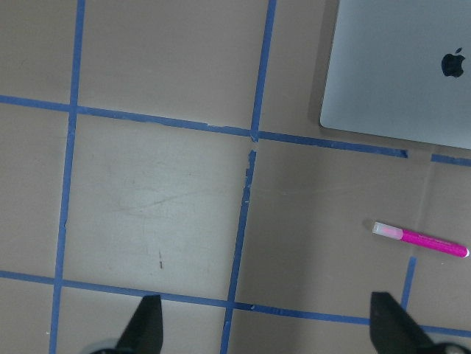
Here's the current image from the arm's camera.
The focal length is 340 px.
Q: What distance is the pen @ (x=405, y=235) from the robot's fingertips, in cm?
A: 36.5 cm
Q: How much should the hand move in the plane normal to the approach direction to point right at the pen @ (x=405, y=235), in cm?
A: right: 21.0 cm, down: 5.2 cm
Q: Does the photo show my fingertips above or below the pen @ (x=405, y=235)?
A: below
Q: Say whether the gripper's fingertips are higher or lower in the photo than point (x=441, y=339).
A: higher
